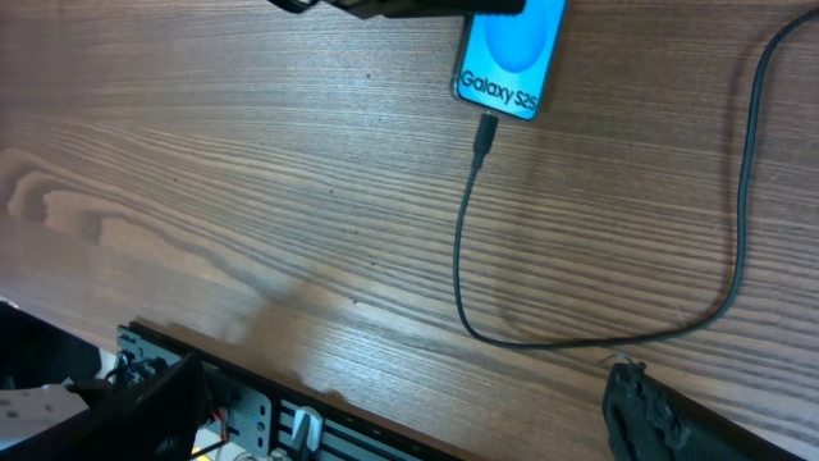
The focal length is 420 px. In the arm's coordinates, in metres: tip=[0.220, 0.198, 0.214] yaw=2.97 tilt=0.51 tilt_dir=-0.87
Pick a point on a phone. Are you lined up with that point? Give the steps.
Phone: pixel (509, 42)
Going straight down, the gripper lands at: (529, 247)
Offset right in the image ≈ -0.012 m
Offset up in the image ≈ 0.131 m
Image right, in the arm's axes = (cos(yaw), sin(yaw)) = (cos(2.97), sin(2.97)) = (-0.985, 0.171)
Image up, in the arm's axes = (-sin(yaw), cos(yaw)) = (-0.171, -0.985)
Move = offset right * image right + offset up * image up = -0.012 * (-0.985, 0.171) + 0.131 * (-0.171, -0.985) = (-0.011, -0.131) m
New position = tip + move = (0.220, 0.198) + (-0.011, -0.131) = (0.209, 0.067) m
Distance to move = sqrt((-0.011)^2 + (-0.131)^2) = 0.131 m
Lined up (within 0.02 m)? 0.131 >= 0.02, so no
